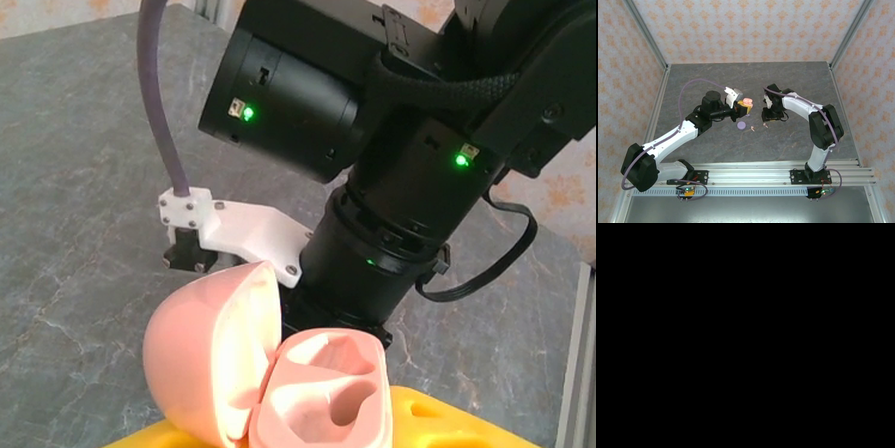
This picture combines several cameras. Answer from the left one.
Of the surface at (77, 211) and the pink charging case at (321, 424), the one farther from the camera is the surface at (77, 211).
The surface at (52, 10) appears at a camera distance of 23 inches.
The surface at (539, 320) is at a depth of 19 inches.
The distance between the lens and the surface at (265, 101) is 7 inches.
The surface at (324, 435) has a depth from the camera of 3 inches.
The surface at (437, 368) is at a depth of 16 inches.
